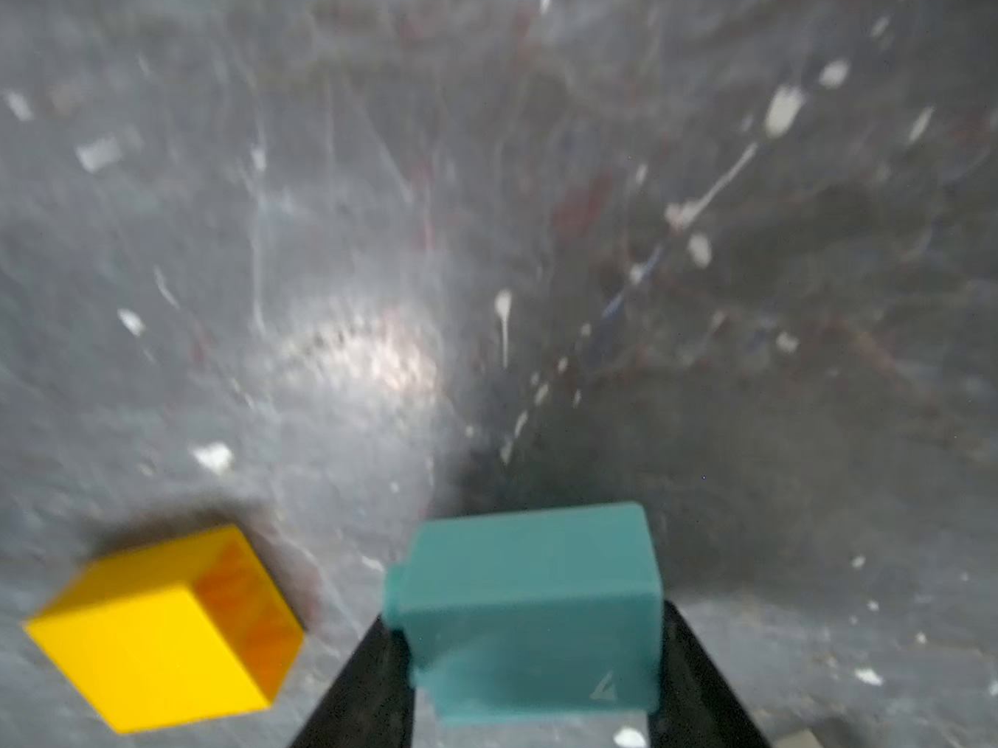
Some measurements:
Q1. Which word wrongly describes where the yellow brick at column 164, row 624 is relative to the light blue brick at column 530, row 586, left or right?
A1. Right

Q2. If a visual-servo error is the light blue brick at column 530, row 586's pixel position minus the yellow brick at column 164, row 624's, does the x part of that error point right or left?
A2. Right

